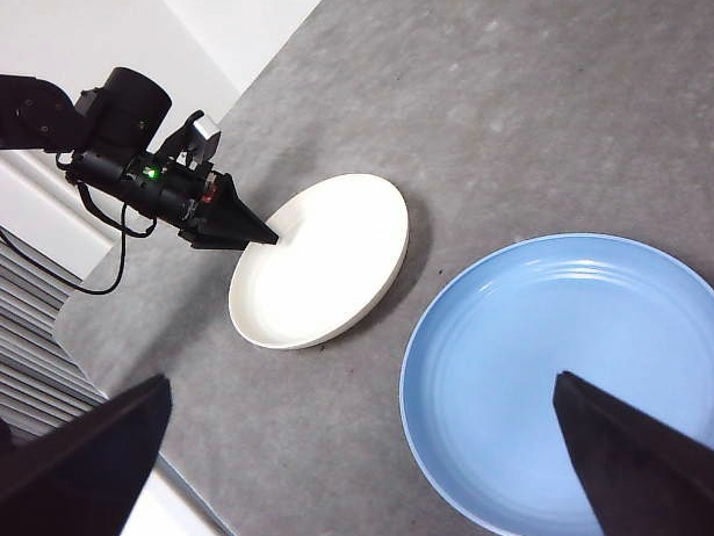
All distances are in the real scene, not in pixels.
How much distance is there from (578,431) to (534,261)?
281 mm

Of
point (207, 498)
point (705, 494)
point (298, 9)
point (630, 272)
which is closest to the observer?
point (705, 494)

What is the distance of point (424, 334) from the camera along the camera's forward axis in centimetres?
37.9

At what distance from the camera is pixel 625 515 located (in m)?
0.10

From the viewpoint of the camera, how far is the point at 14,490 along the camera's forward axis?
7.6 cm

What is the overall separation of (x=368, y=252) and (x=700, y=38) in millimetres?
330

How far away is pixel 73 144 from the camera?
17.35 inches

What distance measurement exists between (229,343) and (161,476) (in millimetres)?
130

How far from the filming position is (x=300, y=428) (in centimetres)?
41.9

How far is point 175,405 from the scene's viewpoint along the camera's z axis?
1.682ft

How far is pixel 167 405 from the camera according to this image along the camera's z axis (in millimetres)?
125

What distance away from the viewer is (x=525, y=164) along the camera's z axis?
1.485 feet

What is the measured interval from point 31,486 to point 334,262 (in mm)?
427

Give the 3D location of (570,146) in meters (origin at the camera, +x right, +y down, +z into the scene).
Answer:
(0.179, -0.102, 0.438)

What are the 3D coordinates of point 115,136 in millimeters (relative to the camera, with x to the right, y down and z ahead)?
(-209, -114, 457)

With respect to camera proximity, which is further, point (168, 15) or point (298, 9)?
point (168, 15)

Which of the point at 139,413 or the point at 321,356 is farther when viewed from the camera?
the point at 321,356

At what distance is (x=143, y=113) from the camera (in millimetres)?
468

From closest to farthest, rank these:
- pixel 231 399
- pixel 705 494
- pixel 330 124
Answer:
pixel 705 494 → pixel 231 399 → pixel 330 124

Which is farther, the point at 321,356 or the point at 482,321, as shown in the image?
the point at 321,356

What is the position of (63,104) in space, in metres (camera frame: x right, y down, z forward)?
(-0.239, -0.133, 0.430)

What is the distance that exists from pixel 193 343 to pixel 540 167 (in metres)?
0.38

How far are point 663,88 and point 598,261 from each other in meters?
0.18
